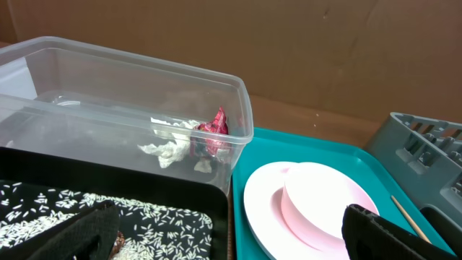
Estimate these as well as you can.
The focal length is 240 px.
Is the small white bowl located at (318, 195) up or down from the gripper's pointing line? down
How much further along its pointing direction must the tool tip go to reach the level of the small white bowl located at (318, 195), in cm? 16.3
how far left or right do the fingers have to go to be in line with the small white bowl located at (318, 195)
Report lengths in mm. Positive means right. +112
